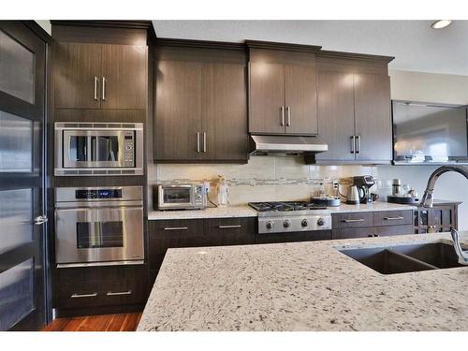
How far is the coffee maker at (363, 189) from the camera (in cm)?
253.3
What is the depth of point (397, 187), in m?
2.63
